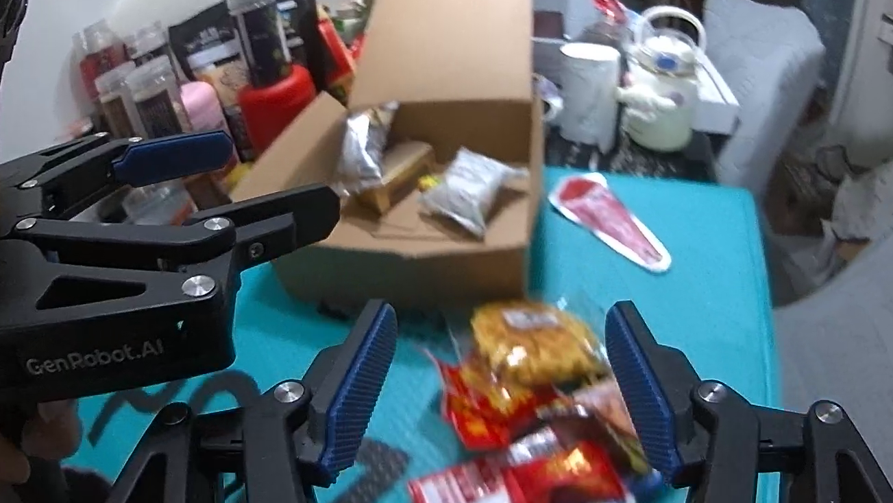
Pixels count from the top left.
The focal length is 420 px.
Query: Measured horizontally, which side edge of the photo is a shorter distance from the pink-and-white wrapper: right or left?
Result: Right.
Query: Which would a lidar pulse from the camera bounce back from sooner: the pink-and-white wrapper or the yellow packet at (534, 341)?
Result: The yellow packet.
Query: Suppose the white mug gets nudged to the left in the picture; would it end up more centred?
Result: Yes.
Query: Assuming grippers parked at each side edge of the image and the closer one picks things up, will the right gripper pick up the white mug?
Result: Yes.
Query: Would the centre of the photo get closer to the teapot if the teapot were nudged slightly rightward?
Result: No.
